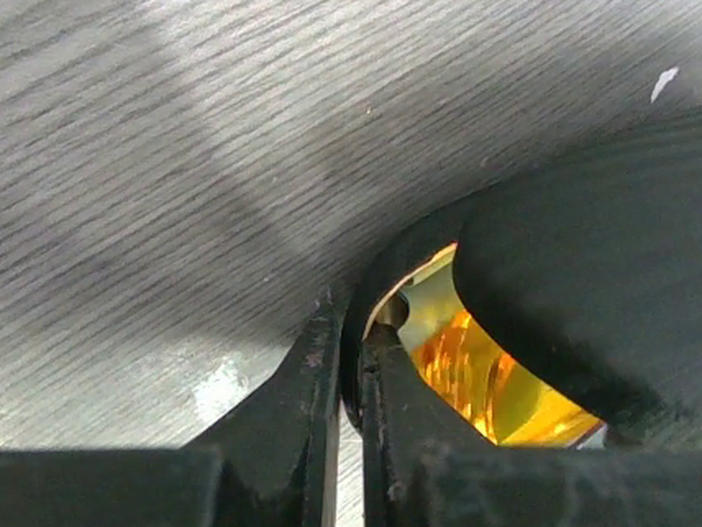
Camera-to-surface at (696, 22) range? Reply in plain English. The surface at (696, 22) sits 0.170 m from the camera.
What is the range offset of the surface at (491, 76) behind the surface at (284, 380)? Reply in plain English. The range offset of the surface at (491, 76) beyond the surface at (284, 380) is 0.031 m.
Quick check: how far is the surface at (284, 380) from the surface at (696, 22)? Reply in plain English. The 3D distance between the surface at (284, 380) and the surface at (696, 22) comes to 0.138 m.
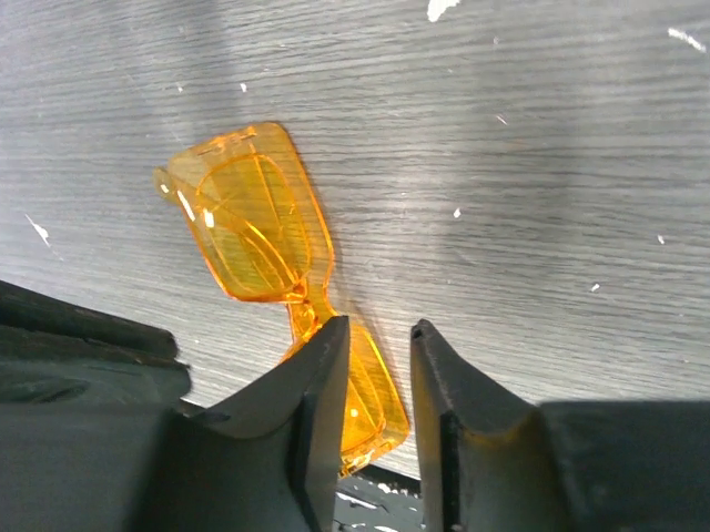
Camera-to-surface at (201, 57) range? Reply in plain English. The surface at (201, 57) sits 0.191 m from the camera.
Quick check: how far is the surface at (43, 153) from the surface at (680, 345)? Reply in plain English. The 3D distance between the surface at (43, 153) and the surface at (680, 345) comes to 0.312 m.
